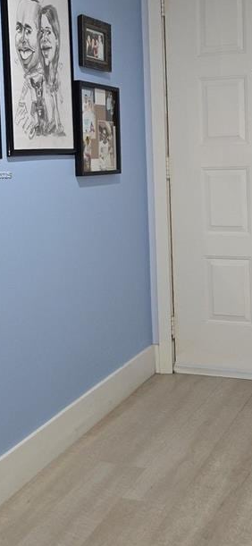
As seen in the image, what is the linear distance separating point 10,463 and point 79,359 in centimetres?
59

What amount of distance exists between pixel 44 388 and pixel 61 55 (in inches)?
51.8

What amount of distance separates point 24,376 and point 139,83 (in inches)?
66.9

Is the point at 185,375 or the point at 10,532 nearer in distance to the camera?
the point at 10,532

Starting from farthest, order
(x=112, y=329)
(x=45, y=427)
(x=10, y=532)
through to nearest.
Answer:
(x=112, y=329) → (x=45, y=427) → (x=10, y=532)

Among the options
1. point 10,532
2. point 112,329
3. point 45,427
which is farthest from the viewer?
point 112,329

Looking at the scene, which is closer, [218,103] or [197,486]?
[197,486]

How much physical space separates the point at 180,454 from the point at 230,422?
15.0 inches

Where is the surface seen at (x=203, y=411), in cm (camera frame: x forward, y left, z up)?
(329, -35, -61)

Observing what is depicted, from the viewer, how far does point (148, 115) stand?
3693 mm

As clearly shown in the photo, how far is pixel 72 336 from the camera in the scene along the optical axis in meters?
3.03

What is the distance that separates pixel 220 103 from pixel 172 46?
15.4 inches

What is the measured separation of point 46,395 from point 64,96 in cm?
119

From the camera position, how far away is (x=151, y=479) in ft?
8.80

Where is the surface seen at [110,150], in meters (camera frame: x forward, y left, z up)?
(3.28, 0.07, 0.57)

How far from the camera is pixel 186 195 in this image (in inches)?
146

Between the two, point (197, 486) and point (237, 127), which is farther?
point (237, 127)

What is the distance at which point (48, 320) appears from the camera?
285 centimetres

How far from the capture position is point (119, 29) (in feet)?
11.0

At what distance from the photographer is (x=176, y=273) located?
381 cm

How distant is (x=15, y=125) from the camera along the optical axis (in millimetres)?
2534

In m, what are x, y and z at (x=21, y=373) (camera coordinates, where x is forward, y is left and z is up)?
(2.69, 0.38, -0.36)

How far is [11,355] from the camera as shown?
2.62 meters
